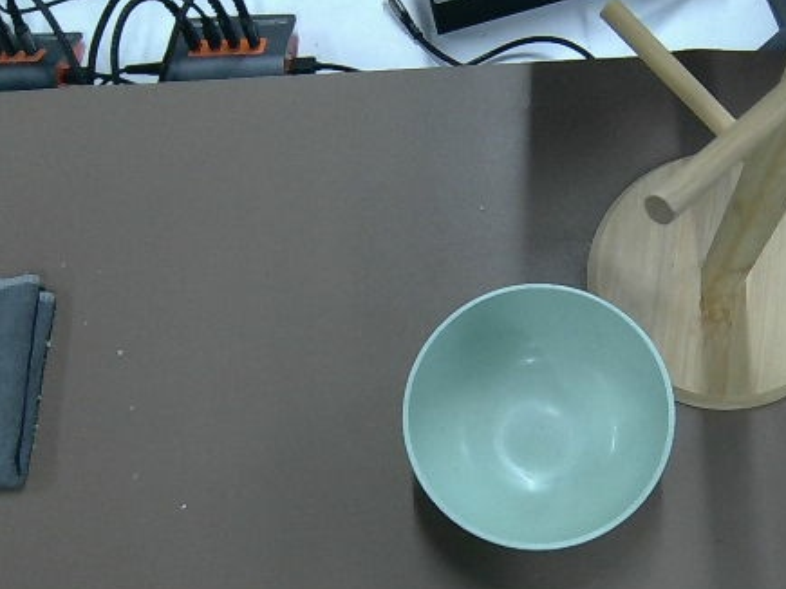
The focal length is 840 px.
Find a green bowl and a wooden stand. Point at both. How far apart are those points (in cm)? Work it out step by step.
Green bowl: pixel (539, 402), depth ≈ 46.8 cm
Wooden stand: pixel (736, 271), depth ≈ 43.3 cm
Difference in the image plane ≈ 12.1 cm
Depth difference = 46.8 - 43.3 = 3.5 cm
Distance = √(difference in the image plane² + depth difference²) = √(12.1² + 3.5²) = 12.6 cm
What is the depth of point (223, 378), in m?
0.493
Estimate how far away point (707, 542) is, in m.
0.454
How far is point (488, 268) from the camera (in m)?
0.498
